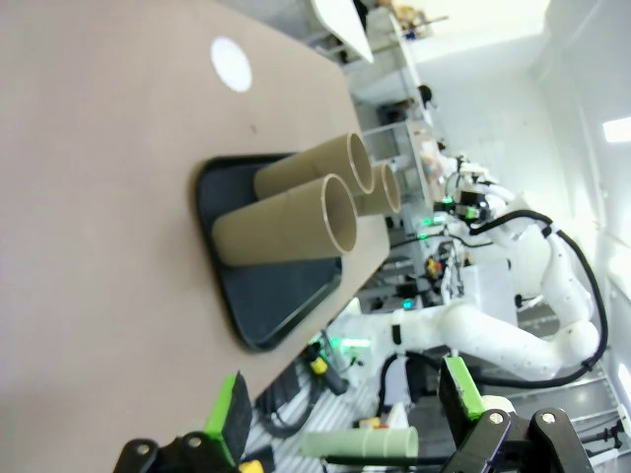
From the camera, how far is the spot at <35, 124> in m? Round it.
0.23
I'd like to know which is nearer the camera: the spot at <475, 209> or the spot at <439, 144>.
spot at <475, 209>
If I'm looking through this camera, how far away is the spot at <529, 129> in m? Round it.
4.28
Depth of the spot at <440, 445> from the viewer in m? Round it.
3.19
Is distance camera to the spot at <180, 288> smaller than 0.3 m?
no
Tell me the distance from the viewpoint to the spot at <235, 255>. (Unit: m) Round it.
0.41
